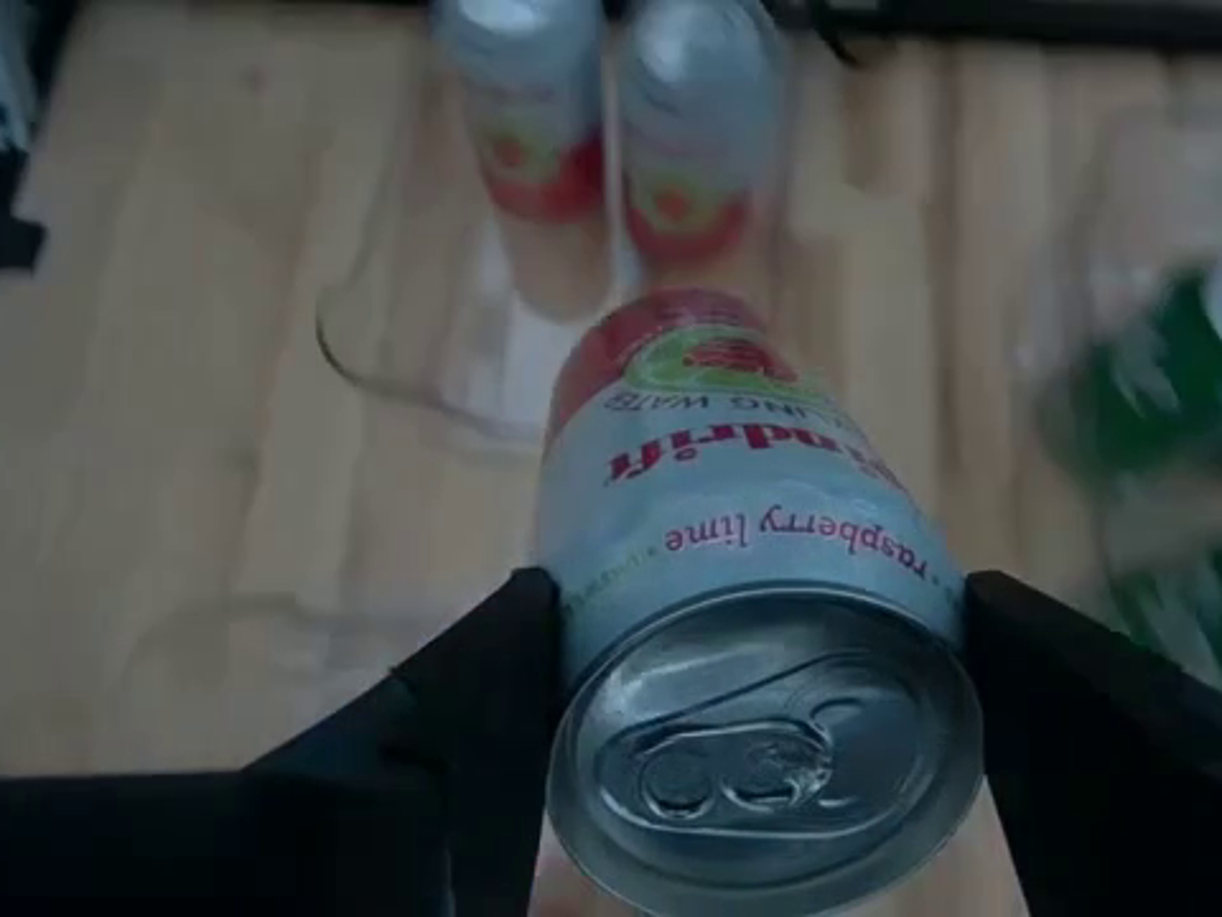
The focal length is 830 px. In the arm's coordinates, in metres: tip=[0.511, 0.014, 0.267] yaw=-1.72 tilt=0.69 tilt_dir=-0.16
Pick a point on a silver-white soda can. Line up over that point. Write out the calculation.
Silver-white soda can: pixel (737, 533)
Where the gripper would land: (756, 603)
Error right in the picture ~ -0.004 m
Error up in the picture ~ 0.005 m
Picture right, in the arm's axes = (cos(yaw), sin(yaw)) = (cos(-1.72), sin(-1.72)) = (-0.149, -0.989)
Picture up, in the arm's axes = (-sin(yaw), cos(yaw)) = (0.989, -0.149)
Move = error right * picture right + error up * picture up = -0.004 * (-0.149, -0.989) + 0.005 * (0.989, -0.149) = (0.006, 0.003) m
Target = tip + move = (0.511, 0.014) + (0.006, 0.003) = (0.517, 0.017) m
Distance to move = sqrt(0.006**2 + 0.003**2) = 0.007 m
Lined up before moving (within 0.02 m)? 0.007 < 0.02, so yes
